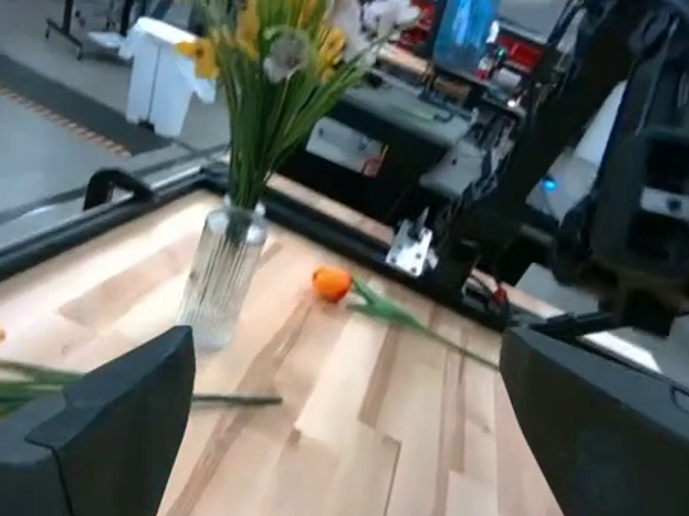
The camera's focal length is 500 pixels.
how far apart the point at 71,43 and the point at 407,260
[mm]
4414 millimeters
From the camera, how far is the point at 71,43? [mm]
3956 millimeters
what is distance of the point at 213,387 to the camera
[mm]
392 millimeters
